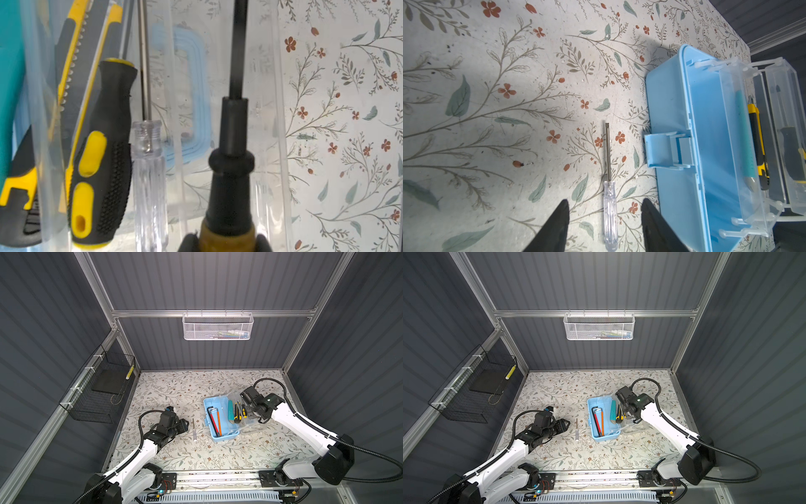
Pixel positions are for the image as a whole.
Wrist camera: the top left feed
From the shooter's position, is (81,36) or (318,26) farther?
(318,26)

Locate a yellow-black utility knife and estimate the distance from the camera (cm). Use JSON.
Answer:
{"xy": [79, 48], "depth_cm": 15.2}

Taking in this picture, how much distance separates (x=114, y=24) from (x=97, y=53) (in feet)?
0.067

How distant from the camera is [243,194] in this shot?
0.265 ft

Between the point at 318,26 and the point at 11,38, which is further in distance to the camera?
the point at 318,26

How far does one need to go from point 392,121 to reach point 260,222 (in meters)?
0.234

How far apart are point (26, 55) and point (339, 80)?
316 mm

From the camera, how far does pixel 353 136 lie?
306 millimetres

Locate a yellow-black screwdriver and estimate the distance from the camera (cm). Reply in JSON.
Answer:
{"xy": [105, 154], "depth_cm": 11.8}

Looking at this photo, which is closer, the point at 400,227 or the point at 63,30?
the point at 63,30

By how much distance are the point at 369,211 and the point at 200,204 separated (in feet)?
0.786

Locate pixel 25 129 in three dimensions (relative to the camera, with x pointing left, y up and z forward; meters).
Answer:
(0.102, -0.001, 0.155)

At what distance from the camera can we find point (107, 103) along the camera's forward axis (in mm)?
122

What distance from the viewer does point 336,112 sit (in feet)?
0.976

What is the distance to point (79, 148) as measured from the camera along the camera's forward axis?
0.124 metres

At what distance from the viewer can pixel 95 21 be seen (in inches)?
6.08

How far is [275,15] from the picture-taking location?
0.271m

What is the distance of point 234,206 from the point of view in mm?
80

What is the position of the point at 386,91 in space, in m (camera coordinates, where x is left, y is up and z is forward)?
(-0.262, 0.045, 0.315)
